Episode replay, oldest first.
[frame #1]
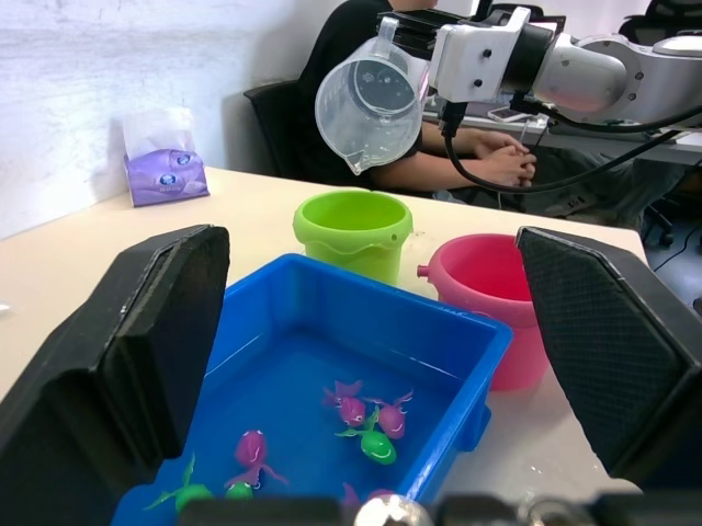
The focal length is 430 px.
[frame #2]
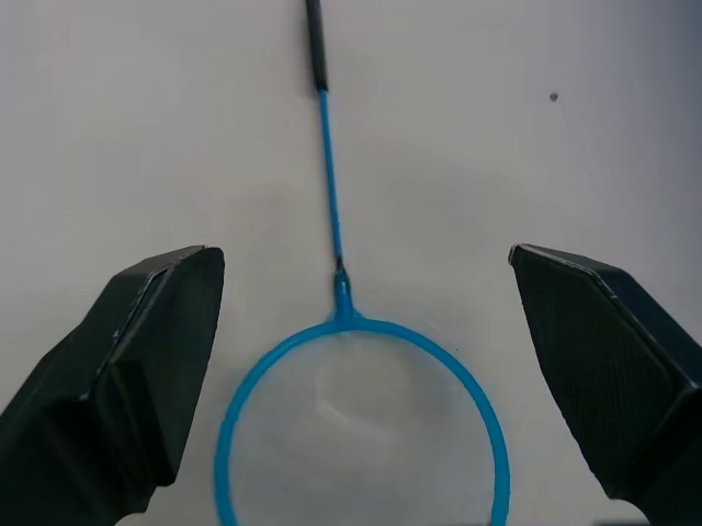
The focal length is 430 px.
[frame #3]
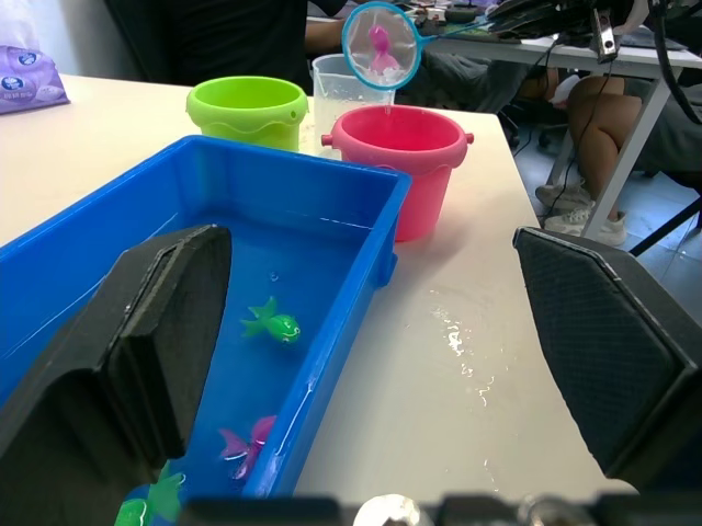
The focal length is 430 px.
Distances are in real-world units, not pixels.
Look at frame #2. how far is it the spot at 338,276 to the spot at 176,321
~5.8 centimeters

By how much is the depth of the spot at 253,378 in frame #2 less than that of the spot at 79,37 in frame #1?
49.6 centimeters

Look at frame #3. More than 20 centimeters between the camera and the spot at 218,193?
Yep

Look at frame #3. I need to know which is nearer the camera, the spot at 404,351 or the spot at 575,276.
The spot at 575,276

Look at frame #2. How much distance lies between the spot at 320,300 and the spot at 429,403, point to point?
~4.1 centimeters

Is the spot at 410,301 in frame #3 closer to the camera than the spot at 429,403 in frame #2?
Nope

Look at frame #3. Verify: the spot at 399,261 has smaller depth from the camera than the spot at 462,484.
Nope

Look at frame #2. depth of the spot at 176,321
~7.1 centimeters

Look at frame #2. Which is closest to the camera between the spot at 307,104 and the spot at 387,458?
The spot at 387,458

